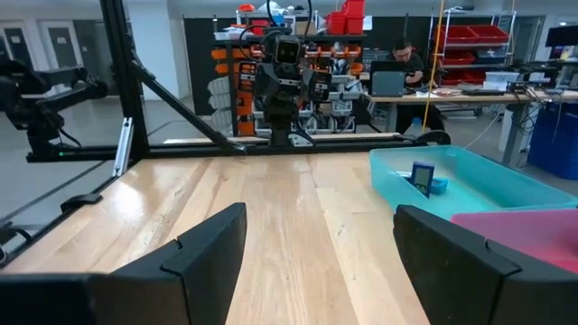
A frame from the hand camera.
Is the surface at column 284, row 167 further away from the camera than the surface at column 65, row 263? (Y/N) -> Y
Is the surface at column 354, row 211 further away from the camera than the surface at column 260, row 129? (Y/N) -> N
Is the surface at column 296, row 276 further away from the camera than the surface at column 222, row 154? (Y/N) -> N
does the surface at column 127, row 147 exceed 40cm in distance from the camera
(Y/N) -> Y
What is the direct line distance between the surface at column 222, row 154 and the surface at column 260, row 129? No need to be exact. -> 11cm
